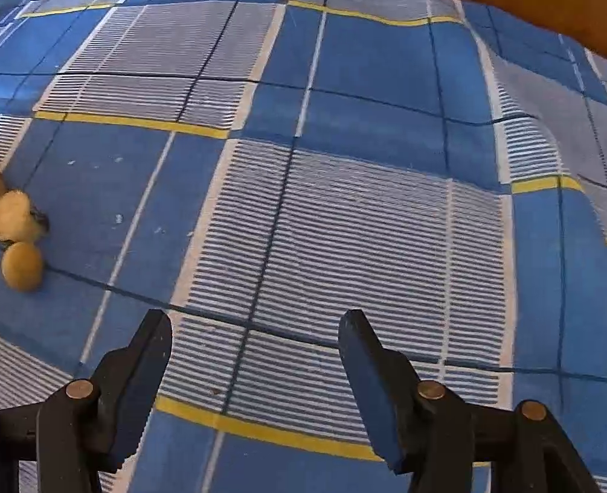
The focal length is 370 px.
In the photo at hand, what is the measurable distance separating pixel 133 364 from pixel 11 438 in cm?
3.7

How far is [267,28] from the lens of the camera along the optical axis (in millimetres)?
253

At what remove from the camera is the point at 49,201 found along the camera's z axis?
0.619ft

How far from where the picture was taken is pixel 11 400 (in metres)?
0.139

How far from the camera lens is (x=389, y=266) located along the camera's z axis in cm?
18.3

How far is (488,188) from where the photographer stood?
203mm

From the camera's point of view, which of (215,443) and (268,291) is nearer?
(215,443)

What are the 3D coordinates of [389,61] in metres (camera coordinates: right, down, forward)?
(0.066, -0.133, 0.242)

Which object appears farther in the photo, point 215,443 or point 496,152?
point 496,152

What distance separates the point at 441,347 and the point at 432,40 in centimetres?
22.7

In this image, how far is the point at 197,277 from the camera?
0.577 ft

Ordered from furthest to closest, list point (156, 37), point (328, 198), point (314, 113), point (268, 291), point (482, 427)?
point (156, 37) → point (314, 113) → point (328, 198) → point (268, 291) → point (482, 427)

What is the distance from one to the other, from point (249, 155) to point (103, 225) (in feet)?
0.304

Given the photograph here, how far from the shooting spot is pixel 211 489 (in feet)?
0.440

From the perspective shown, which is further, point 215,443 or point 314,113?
point 314,113

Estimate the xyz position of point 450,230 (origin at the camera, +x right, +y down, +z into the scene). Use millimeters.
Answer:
(81, -8, 192)

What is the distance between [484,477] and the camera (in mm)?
139

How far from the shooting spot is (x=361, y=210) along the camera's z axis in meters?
0.195

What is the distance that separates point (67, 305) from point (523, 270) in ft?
0.812

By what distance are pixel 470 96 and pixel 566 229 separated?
11.1 centimetres

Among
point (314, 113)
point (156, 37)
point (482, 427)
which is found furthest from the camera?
point (156, 37)

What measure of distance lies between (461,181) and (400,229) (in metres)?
0.054

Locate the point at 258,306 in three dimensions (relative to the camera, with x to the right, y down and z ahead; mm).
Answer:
(-21, 28, 172)
